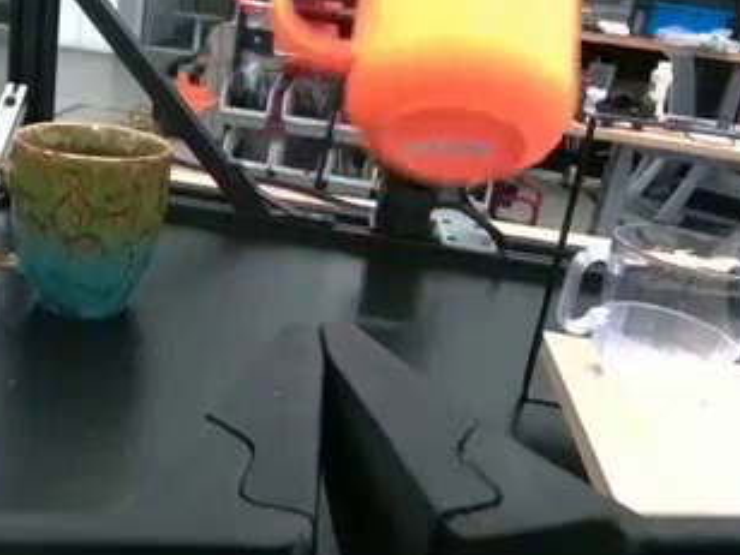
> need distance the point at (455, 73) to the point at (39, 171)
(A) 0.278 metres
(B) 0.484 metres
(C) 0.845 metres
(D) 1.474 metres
A
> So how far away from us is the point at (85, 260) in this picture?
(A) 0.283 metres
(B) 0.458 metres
B
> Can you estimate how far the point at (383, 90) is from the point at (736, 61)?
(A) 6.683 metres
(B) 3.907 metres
B
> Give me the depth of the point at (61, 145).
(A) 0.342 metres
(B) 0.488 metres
B
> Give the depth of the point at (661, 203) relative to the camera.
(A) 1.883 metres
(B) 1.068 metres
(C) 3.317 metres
C
